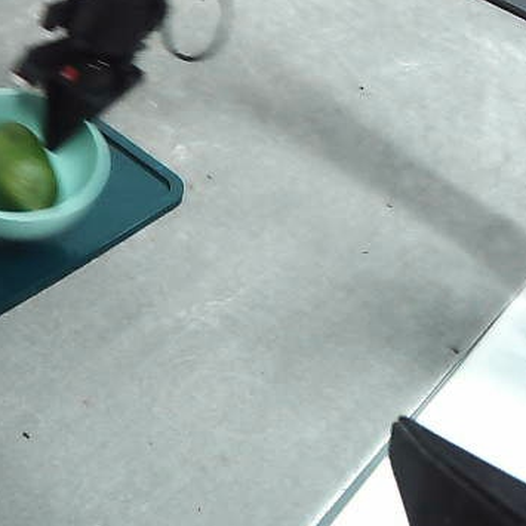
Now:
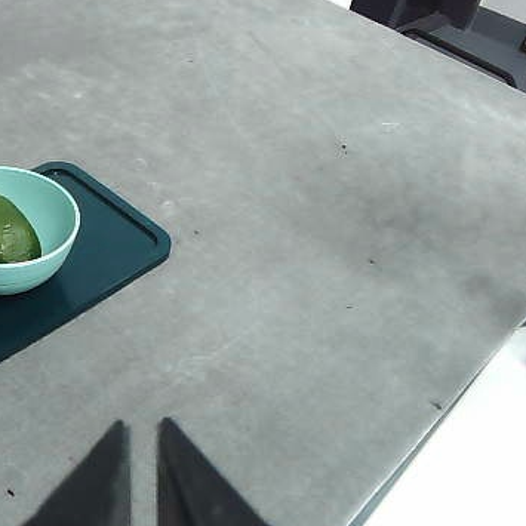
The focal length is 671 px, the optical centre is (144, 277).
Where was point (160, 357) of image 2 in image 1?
[174, 303]
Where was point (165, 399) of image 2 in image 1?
[179, 344]
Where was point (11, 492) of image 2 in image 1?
[26, 435]
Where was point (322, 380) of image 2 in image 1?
[337, 324]
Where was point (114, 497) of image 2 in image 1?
on the gripper
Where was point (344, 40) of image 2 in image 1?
out of view
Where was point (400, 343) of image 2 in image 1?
[418, 287]
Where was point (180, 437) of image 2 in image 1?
on the gripper
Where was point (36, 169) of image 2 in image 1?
hidden
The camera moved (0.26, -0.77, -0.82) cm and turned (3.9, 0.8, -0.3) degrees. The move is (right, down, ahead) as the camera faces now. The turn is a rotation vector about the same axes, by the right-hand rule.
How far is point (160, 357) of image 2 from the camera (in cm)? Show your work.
Same point in image 1: (174, 303)
Lens distortion: small
With the camera's turn undone = (174, 303) rotated by (-3.9, -0.8, 0.3) degrees = (164, 349)
Disparity in y = 349 - 357 = -8 px, too small to triangulate
Estimated depth ≈ 51.0 cm
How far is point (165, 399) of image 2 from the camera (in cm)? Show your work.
Same point in image 1: (179, 344)
Lens distortion: small
With the camera's turn undone = (179, 344) rotated by (-3.9, -0.8, 0.3) degrees = (169, 391)
Disparity in y = 391 - 399 = -8 px, too small to triangulate
Estimated depth ≈ 48.3 cm
